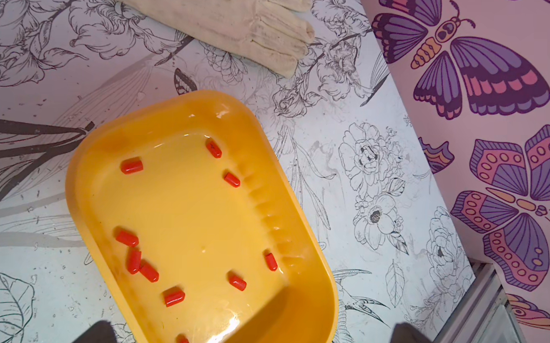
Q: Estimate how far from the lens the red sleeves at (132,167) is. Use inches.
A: 9.8 inches.
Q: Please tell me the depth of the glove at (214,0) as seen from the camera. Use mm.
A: 337 millimetres.
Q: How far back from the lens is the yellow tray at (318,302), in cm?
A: 29.0 centimetres.
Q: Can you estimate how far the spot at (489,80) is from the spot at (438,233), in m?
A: 0.237 metres.
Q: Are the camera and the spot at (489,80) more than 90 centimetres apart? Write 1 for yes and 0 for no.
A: 0
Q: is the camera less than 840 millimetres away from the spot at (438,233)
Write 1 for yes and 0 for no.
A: 1
